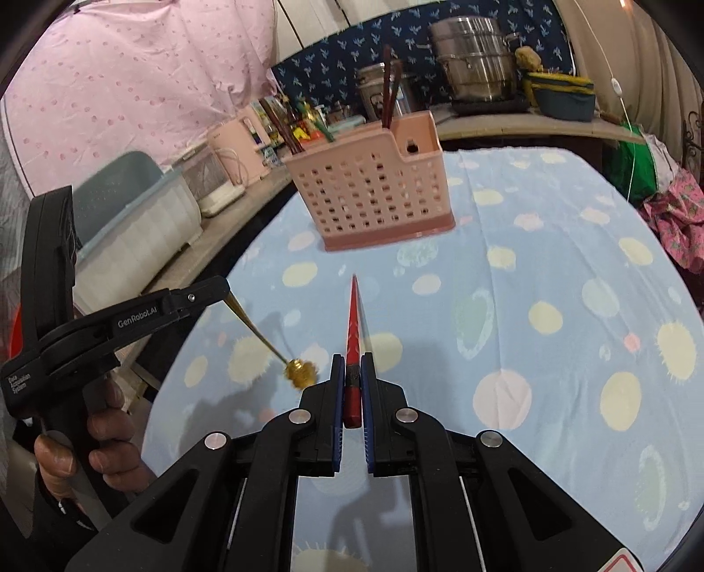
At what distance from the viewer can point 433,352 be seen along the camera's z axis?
8.64 inches

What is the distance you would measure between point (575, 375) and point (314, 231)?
0.403m

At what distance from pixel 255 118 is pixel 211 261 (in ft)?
1.717

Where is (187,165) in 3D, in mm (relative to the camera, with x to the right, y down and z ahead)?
(-557, -437, 714)

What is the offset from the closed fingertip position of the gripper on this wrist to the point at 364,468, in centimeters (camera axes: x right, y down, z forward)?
(0.7, 8.8, 3.9)

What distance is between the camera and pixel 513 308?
0.217 metres

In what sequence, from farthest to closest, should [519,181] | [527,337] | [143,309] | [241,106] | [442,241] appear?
[241,106] > [519,181] > [442,241] > [527,337] > [143,309]

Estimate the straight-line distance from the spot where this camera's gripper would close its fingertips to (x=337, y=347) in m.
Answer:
0.132

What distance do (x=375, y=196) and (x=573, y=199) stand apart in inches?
11.79

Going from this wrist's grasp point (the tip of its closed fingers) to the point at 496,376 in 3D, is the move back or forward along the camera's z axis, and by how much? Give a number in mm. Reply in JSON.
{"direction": "forward", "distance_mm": 53}

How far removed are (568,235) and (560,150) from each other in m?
0.375

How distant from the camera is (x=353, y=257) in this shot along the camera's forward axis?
0.356 metres

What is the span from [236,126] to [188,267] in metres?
0.535

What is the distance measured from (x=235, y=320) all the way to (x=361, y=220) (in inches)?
8.43

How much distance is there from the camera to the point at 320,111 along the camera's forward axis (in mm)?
1109

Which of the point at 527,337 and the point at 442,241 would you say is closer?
the point at 527,337

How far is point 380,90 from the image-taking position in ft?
2.614

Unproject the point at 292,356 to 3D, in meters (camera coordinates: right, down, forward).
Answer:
(-0.062, 0.061, 0.270)

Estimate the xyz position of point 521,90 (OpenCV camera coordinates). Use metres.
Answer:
(0.626, -0.765, 0.650)

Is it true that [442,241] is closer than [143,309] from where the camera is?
No

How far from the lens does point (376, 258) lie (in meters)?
0.337

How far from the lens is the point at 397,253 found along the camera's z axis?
32.7 cm

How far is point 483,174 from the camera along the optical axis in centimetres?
41.4

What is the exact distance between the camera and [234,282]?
0.424m

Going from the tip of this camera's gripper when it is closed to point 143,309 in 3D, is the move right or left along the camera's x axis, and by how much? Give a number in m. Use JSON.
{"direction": "left", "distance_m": 0.151}

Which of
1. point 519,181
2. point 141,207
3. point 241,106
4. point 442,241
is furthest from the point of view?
point 241,106

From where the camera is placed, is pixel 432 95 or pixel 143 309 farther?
pixel 432 95
